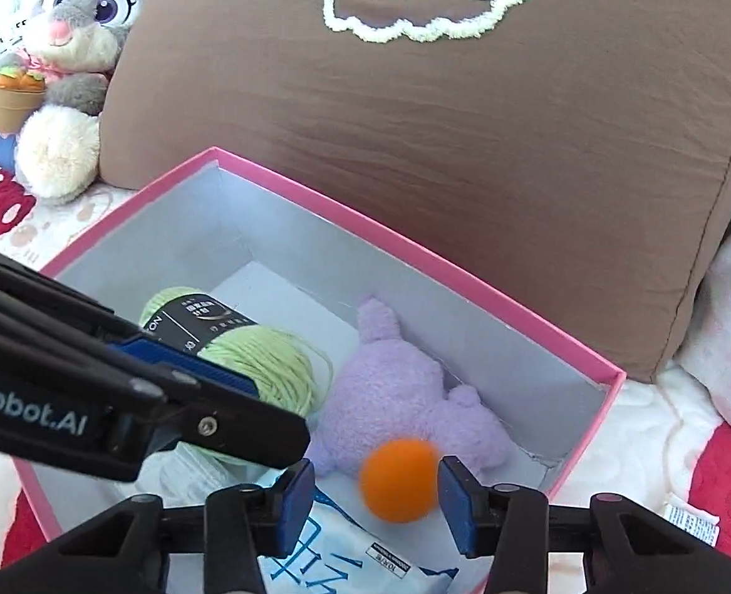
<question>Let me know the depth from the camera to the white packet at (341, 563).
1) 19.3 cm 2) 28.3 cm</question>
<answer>1</answer>
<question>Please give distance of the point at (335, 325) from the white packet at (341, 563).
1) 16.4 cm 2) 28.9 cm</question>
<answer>1</answer>
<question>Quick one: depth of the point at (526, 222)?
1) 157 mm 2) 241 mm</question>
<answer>2</answer>
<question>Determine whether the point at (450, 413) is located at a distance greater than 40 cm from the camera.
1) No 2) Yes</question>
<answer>1</answer>
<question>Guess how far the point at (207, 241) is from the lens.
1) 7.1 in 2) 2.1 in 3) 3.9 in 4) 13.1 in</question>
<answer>4</answer>
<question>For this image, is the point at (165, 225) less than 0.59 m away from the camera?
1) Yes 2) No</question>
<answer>1</answer>
